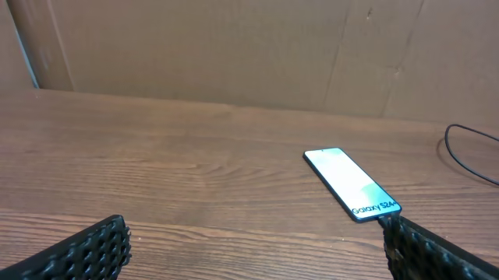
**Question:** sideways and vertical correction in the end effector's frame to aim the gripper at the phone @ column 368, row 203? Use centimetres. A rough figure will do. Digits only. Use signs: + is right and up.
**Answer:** [+16, -15]

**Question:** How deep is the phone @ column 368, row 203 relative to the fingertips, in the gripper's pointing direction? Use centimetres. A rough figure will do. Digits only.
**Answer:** 20

